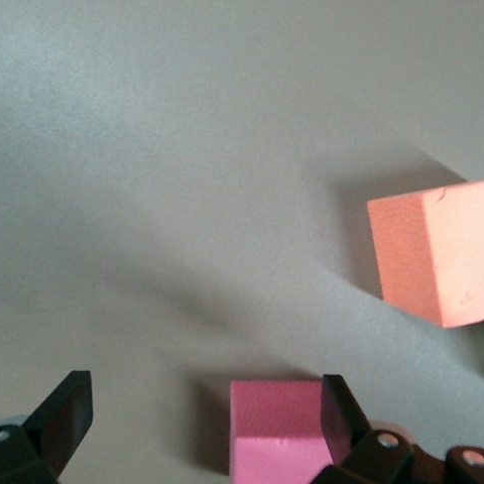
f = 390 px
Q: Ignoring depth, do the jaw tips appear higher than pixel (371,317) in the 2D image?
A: No.
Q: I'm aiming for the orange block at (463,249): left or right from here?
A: Pretty sure it's right.
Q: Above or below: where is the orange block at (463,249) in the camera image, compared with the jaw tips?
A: The orange block at (463,249) appears above the jaw tips in the camera image.
